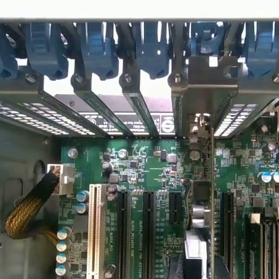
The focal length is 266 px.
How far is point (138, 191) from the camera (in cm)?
21.6
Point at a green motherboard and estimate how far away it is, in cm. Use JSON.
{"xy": [149, 169], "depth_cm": 21.7}
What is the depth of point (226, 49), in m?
0.104
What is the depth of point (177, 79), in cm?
10.9
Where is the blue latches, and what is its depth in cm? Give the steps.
Position in the image: (95, 47)
Edges: (82, 53), (114, 47)
Size in pixels = sqrt((114 - 82)**2 + (53 - 47)**2) = 33 px
Actual size ~ 1.2 cm
Depth = focal length * actual size / size in pixels = 266 * 1.2 / 33 = 9.7 cm
